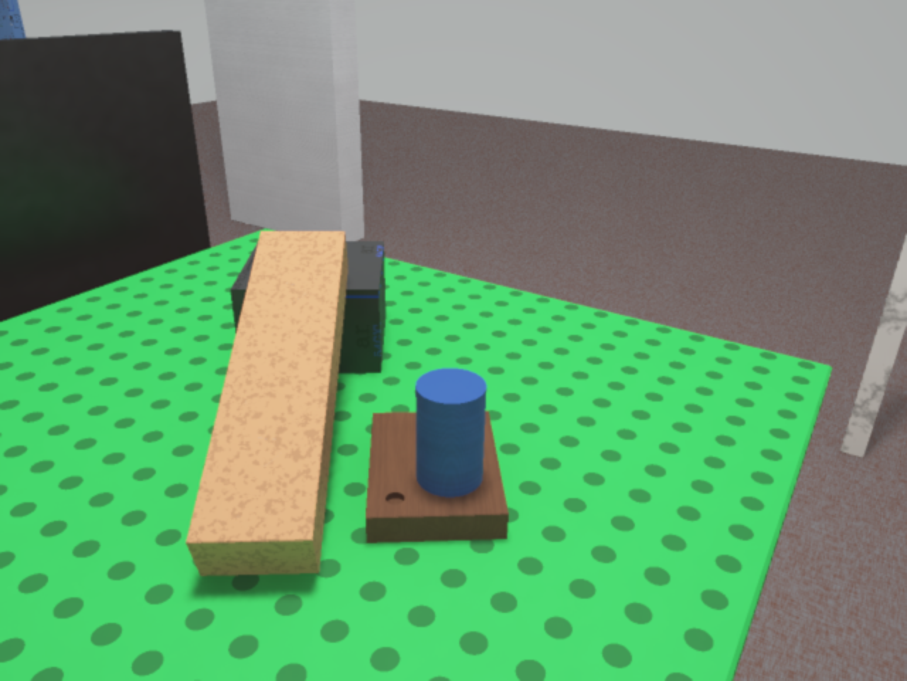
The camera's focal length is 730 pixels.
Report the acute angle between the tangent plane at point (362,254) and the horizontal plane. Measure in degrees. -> 0 degrees.
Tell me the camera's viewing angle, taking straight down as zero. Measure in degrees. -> 63 degrees.
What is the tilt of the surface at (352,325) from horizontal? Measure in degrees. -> 90 degrees.
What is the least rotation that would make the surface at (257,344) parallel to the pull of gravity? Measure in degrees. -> 71 degrees.
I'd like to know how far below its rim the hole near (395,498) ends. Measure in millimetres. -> 4 mm.
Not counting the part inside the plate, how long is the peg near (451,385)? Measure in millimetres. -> 55 mm.
